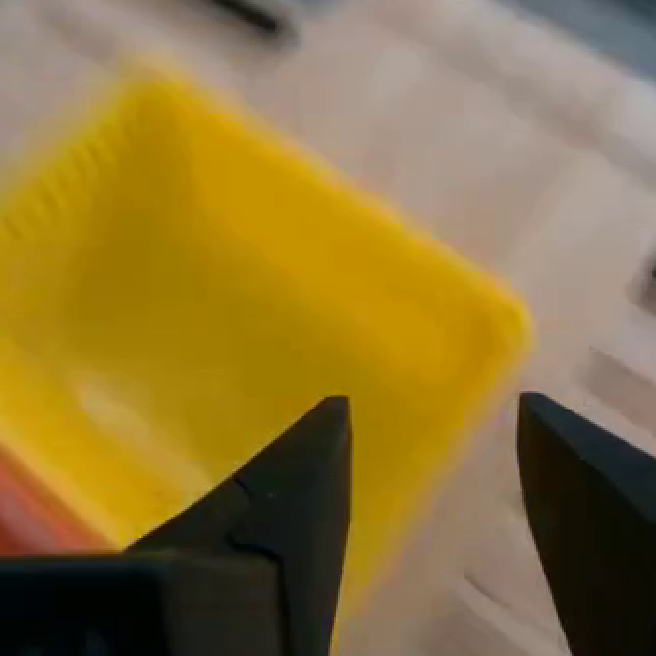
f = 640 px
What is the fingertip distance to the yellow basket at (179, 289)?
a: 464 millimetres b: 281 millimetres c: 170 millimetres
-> c
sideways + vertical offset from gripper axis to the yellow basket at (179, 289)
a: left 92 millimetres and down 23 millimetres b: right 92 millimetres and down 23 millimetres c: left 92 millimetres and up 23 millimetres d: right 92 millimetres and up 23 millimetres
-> a
